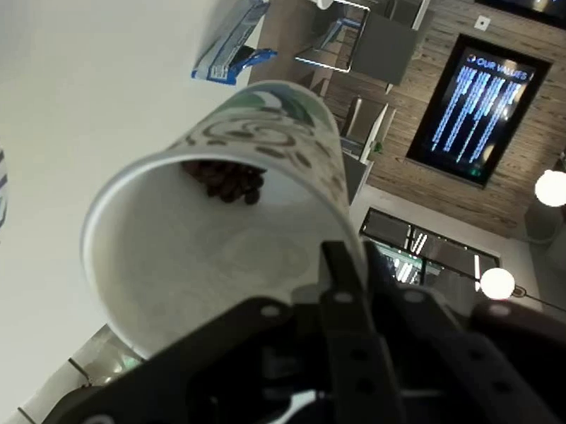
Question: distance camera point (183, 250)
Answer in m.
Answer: Its depth is about 0.198 metres.

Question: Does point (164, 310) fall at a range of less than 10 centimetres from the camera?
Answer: No.

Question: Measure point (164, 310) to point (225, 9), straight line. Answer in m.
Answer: Estimated: 0.431 metres.

